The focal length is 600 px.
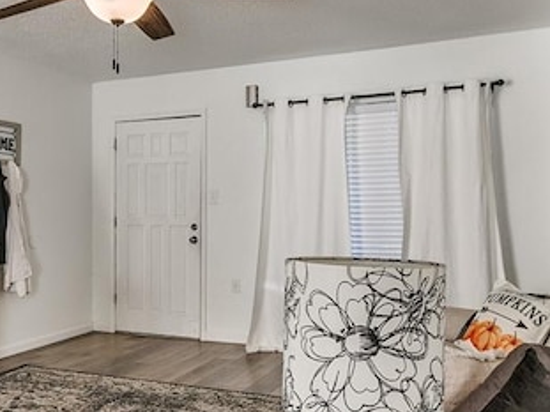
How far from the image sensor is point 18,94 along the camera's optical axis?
4749 mm

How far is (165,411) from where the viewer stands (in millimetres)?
3345

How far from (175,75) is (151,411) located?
3.14m

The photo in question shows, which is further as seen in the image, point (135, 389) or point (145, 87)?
point (145, 87)

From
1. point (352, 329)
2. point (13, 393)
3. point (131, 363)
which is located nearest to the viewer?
point (352, 329)

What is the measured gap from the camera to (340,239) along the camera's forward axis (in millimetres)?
4747

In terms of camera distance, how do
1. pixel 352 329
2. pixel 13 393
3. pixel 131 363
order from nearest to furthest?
pixel 352 329
pixel 13 393
pixel 131 363

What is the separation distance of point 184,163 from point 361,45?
6.17 feet

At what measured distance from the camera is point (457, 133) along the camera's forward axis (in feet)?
14.4

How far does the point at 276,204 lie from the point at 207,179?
2.49 feet

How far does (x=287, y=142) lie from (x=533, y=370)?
12.0 ft

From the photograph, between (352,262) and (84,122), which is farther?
(84,122)

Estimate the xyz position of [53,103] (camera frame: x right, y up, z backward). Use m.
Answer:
(-1.95, 0.90, -5.16)

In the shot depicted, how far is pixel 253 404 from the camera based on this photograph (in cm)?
351

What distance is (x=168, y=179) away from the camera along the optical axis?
17.9ft

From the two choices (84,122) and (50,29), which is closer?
(50,29)

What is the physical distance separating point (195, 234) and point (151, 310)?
848mm

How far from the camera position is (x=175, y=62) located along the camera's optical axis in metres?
5.02

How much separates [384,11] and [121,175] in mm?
2963

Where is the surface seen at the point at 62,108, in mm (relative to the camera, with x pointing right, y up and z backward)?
(-1915, 873, -5272)

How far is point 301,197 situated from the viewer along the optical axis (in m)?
4.85

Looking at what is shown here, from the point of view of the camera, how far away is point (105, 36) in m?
4.21

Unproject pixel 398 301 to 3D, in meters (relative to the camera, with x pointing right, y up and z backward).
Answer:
(0.18, -0.14, -0.89)
